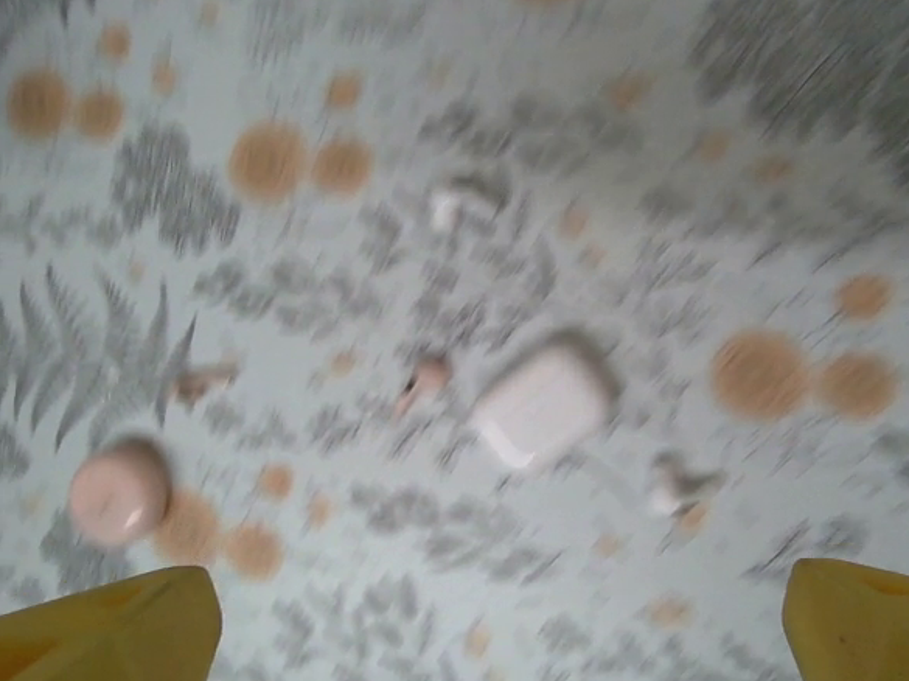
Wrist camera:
[request] Which half of the photo, left or right, would you crop off to keep the disc?
[reply] right
[request] Where should a robot be, left or right of the disc, to pull it away from the side edge of the picture it's nearest?
[reply] right
